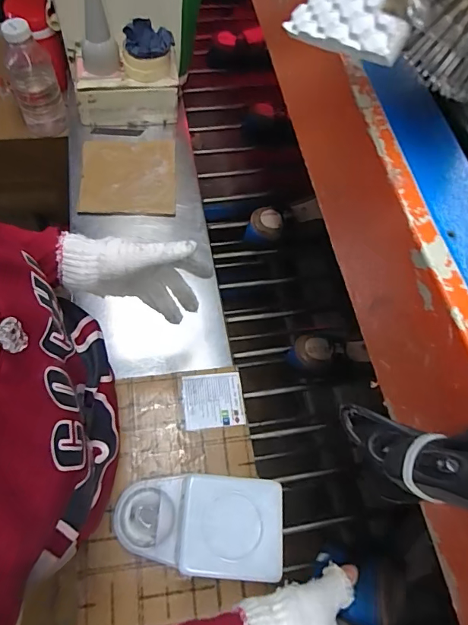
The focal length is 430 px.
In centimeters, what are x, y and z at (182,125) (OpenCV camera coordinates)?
(-11.2, -40.2, 89.9)

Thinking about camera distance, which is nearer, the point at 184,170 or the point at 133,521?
the point at 133,521

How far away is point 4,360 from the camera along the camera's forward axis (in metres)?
0.241

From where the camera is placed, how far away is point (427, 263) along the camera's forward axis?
215 mm

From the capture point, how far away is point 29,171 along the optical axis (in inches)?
39.09

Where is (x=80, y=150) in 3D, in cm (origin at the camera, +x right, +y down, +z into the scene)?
(-29.5, -31.1, 79.2)

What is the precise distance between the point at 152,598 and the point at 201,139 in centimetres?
88.8

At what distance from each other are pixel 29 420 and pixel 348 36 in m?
0.267

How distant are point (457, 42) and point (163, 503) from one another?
0.538m

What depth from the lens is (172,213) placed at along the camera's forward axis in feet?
2.508

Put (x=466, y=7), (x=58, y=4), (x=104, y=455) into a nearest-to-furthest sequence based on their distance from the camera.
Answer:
(x=466, y=7)
(x=104, y=455)
(x=58, y=4)

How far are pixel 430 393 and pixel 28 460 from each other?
223mm

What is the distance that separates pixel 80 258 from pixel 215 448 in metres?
0.331

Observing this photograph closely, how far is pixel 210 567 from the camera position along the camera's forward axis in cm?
46.6

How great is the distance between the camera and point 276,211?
2.556 feet

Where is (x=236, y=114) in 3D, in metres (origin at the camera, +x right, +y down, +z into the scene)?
(0.005, -0.442, 0.936)

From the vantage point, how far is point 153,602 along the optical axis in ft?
1.761

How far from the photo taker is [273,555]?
1.562ft

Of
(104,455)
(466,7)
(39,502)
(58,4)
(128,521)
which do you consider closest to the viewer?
(466,7)

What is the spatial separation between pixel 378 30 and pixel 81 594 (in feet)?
2.061

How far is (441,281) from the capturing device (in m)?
0.211

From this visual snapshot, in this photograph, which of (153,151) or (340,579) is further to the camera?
(153,151)

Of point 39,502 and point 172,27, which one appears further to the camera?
point 172,27
